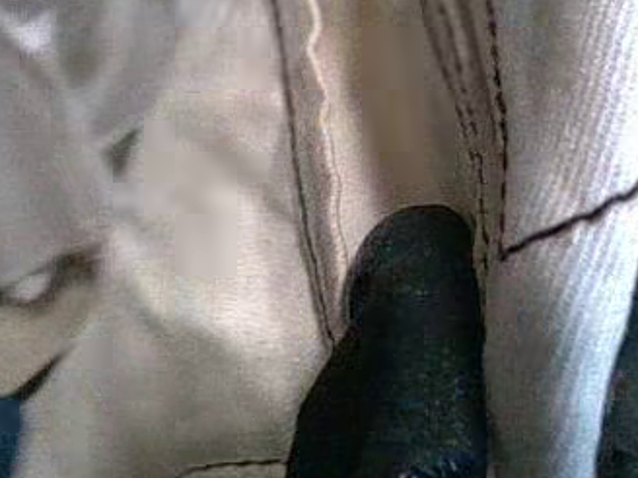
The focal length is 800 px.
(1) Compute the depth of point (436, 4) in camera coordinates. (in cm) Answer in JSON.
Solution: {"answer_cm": 9.1}
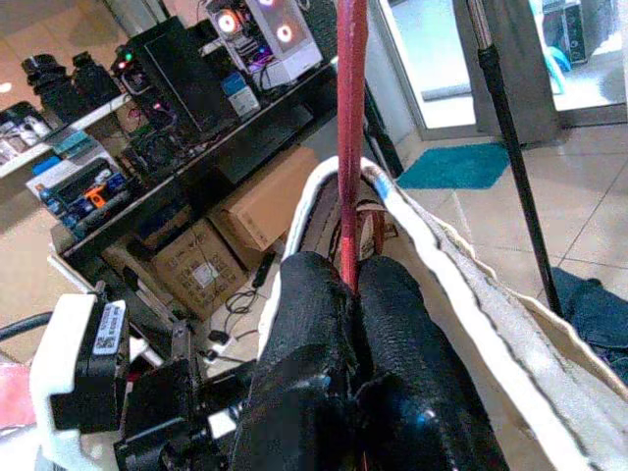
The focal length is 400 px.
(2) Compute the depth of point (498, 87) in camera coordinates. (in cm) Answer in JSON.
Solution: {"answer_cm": 70.1}
